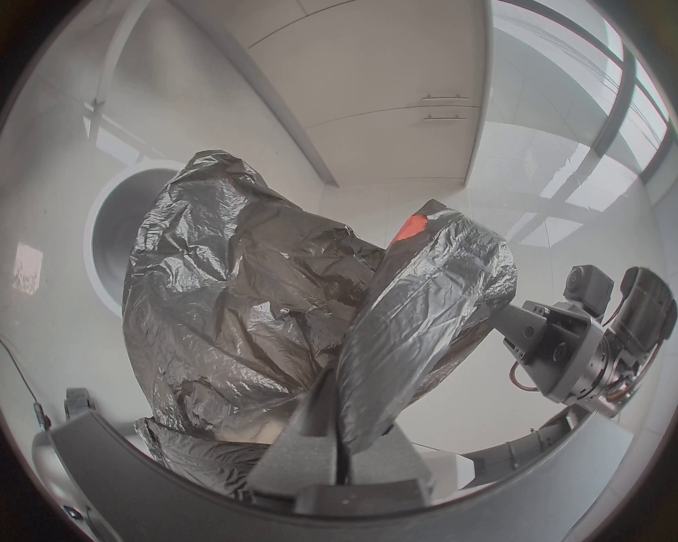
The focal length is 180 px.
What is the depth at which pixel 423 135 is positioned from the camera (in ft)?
1.82

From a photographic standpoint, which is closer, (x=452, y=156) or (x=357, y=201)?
(x=452, y=156)

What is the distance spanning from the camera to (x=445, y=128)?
49.8cm

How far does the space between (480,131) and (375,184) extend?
1.814ft

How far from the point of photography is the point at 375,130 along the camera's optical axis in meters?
0.59

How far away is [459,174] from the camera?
685 millimetres

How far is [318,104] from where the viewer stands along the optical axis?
51.7 cm

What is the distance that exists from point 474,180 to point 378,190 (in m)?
0.49

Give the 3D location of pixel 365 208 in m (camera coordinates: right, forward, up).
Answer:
(0.138, 0.896, 0.325)

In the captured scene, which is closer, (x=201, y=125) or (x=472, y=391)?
(x=201, y=125)

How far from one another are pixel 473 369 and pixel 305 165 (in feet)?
3.99

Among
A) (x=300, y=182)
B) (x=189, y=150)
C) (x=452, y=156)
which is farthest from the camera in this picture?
(x=300, y=182)

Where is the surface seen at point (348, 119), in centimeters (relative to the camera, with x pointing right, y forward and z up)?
(3.6, 56.6, 57.3)

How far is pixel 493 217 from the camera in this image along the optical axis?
65.5cm

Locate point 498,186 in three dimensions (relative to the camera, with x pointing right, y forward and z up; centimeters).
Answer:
(78.2, 66.6, 41.7)

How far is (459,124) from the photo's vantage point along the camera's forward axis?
0.46 m

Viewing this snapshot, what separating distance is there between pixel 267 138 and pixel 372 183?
0.55 meters

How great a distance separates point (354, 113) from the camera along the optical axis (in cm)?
53.5

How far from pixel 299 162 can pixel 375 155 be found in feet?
1.21

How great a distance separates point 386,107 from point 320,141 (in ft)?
1.06

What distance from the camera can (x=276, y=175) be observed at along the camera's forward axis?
68.7 cm

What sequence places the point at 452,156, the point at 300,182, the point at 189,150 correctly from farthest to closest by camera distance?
1. the point at 300,182
2. the point at 452,156
3. the point at 189,150

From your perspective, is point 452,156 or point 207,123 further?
point 452,156
